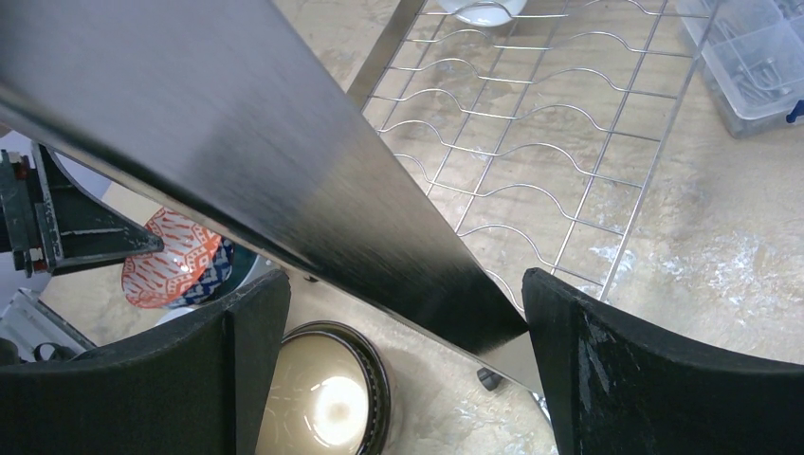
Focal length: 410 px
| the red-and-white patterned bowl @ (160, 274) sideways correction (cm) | left 24.0 |
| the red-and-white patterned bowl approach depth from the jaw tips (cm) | 13.5 |
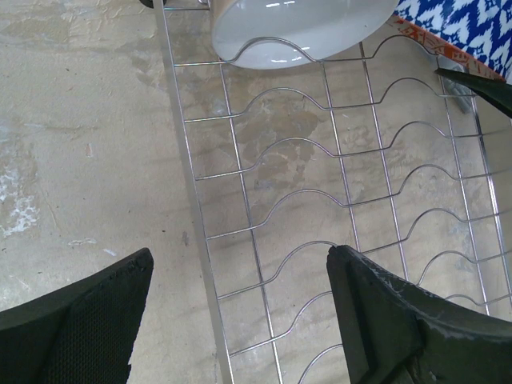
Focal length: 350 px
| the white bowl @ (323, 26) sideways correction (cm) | right 5.3 |
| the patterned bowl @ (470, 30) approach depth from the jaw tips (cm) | 14.5 |
